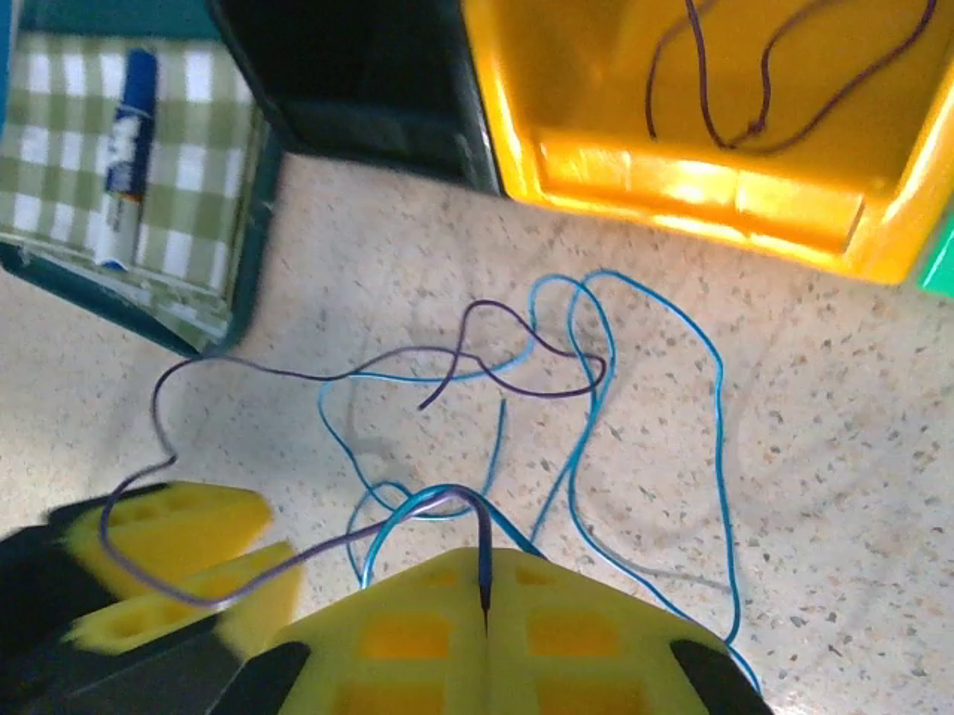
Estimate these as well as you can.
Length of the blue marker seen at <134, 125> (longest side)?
About 5.1 in
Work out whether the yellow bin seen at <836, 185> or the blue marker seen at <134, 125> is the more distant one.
The blue marker
